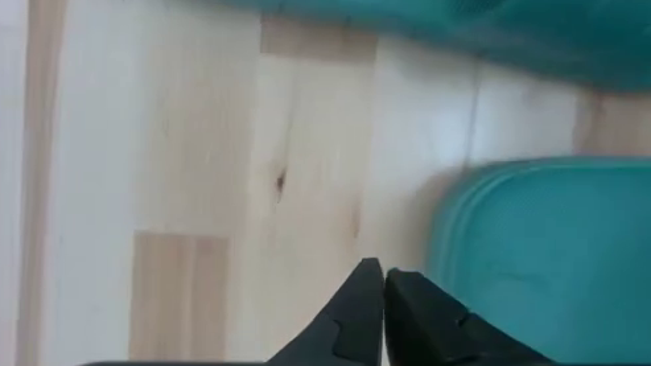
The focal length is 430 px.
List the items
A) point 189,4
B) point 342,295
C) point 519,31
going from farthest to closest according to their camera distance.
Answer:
point 189,4 → point 519,31 → point 342,295

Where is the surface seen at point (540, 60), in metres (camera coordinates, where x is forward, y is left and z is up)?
(0.158, -0.081, 0.046)

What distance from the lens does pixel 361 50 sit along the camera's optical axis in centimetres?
17.4

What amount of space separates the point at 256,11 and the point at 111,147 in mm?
79

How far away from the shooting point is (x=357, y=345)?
0.061 metres

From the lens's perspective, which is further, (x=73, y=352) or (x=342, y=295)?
(x=73, y=352)

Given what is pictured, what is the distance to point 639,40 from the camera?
0.134 m

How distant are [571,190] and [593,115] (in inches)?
1.34

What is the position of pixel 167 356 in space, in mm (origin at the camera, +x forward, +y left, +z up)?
(176, 66, -72)

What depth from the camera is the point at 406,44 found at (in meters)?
0.175

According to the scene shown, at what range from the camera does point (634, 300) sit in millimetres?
179

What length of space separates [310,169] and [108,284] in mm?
94

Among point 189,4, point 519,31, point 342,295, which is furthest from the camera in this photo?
point 189,4

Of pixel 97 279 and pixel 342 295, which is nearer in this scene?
pixel 342 295

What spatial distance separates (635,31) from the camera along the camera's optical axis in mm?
131

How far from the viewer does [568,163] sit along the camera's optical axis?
176mm

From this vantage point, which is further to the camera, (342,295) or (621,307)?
(621,307)

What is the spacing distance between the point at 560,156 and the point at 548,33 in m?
0.066

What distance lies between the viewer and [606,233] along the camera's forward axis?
0.178 m

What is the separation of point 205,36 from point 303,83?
0.139ft

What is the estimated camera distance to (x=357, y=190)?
0.579ft

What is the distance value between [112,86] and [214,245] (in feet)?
0.243

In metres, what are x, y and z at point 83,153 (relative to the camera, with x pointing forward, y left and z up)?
(0.172, 0.096, 0.011)
